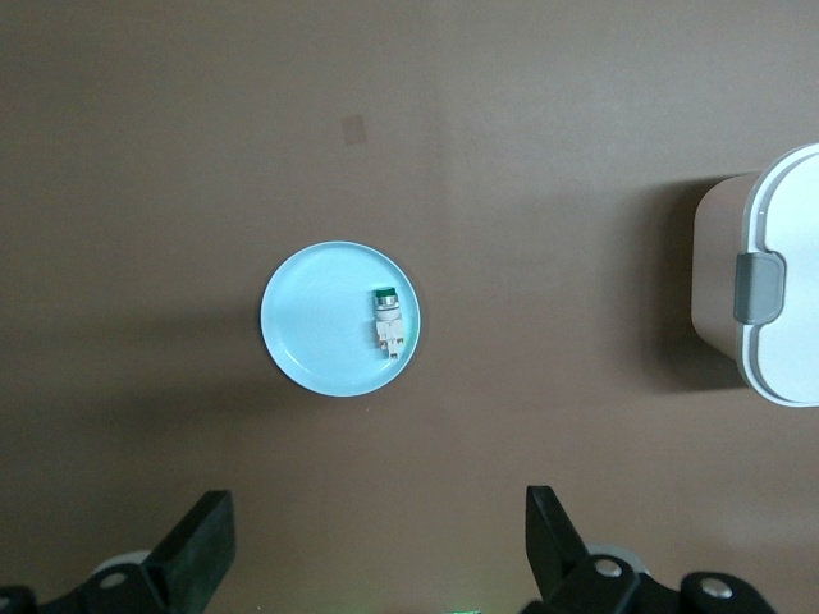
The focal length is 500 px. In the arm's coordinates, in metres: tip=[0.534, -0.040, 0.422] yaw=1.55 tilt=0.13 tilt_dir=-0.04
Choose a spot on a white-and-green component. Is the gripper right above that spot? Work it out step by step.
White-and-green component: at (389, 320)
Going straight down, the gripper lands at: (405, 288)
Offset right in the picture ≈ -0.018 m
Offset up in the picture ≈ -0.032 m
Picture right, in the arm's axes = (cos(yaw), sin(yaw)) = (cos(1.55), sin(1.55)) = (0.021, 1.000)
Picture up, in the arm's axes = (-sin(yaw), cos(yaw)) = (-1.000, 0.021)
Move = offset right * picture right + offset up * picture up = -0.018 * (0.021, 1.000) + (-0.032) * (-1.000, 0.021) = (0.032, -0.019) m
Goal = tip + move = (0.534, -0.040) + (0.032, -0.019) = (0.566, -0.059) m
Length of the move = sqrt(0.032^2 + (-0.019)^2) = 0.037 m
Lined up (within 0.02 m)? 0.037 >= 0.02, so no
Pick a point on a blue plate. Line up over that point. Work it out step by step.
Blue plate: at (307, 320)
Going straight down, the gripper lands at: (405, 288)
Offset right in the picture ≈ -0.117 m
Offset up in the picture ≈ -0.037 m
Picture right, in the arm's axes = (cos(yaw), sin(yaw)) = (cos(1.55), sin(1.55)) = (0.021, 1.000)
Picture up, in the arm's axes = (-sin(yaw), cos(yaw)) = (-1.000, 0.021)
Move = offset right * picture right + offset up * picture up = -0.117 * (0.021, 1.000) + (-0.037) * (-1.000, 0.021) = (0.035, -0.118) m
Goal = tip + move = (0.534, -0.040) + (0.035, -0.118) = (0.569, -0.158) m
Length of the move = sqrt(0.035^2 + (-0.118)^2) = 0.123 m
Lined up before the move (within 0.02 m)? 0.123 >= 0.02, so no
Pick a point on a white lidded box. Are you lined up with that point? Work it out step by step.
White lidded box: at (783, 230)
Going straight down, the gripper lands at: (405, 288)
Offset right in the picture ≈ 0.334 m
Offset up in the picture ≈ 0.067 m
Picture right, in the arm's axes = (cos(yaw), sin(yaw)) = (cos(1.55), sin(1.55)) = (0.021, 1.000)
Picture up, in the arm's axes = (-sin(yaw), cos(yaw)) = (-1.000, 0.021)
Move = offset right * picture right + offset up * picture up = 0.334 * (0.021, 1.000) + 0.067 * (-1.000, 0.021) = (-0.060, 0.335) m
Goal = tip + move = (0.534, -0.040) + (-0.060, 0.335) = (0.474, 0.295) m
Length of the move = sqrt((-0.060)^2 + 0.335^2) = 0.340 m
Lined up (within 0.02 m)? 0.340 >= 0.02, so no
